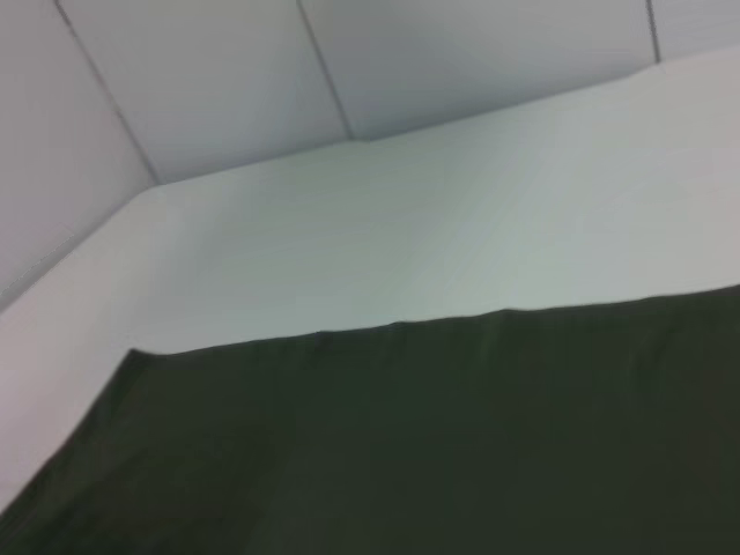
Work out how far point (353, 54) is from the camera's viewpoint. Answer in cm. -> 91.1
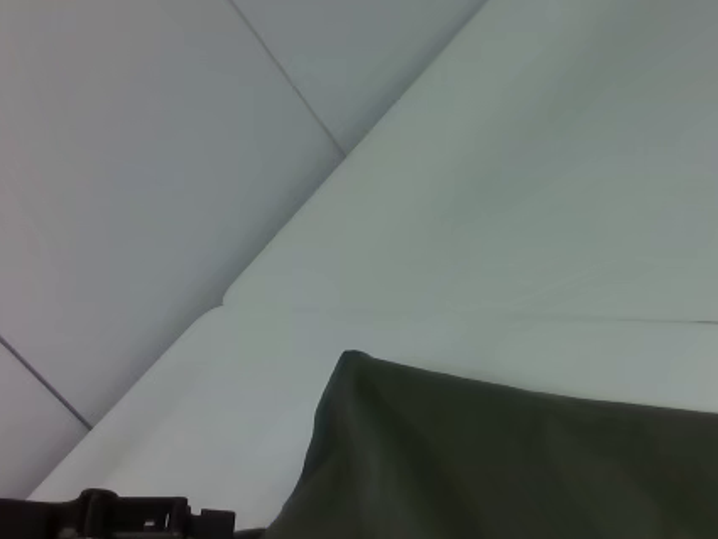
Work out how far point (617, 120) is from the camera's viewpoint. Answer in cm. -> 79.1
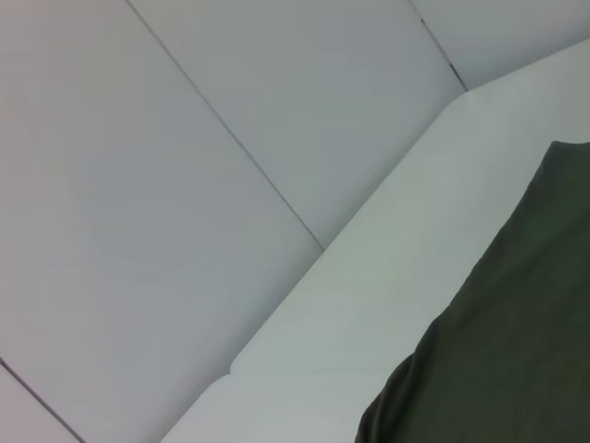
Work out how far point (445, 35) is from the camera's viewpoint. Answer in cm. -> 116.6
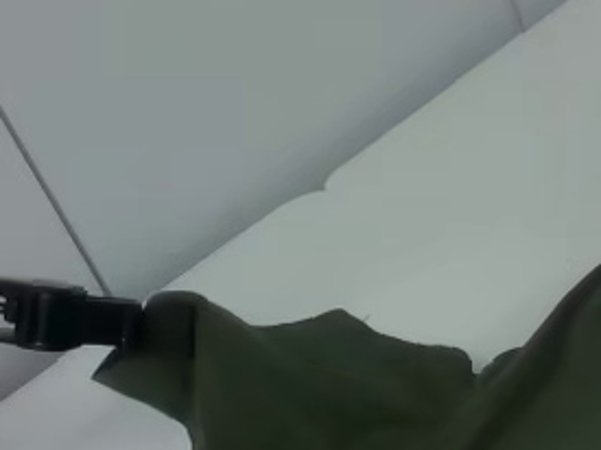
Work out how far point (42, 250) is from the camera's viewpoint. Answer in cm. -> 86.3
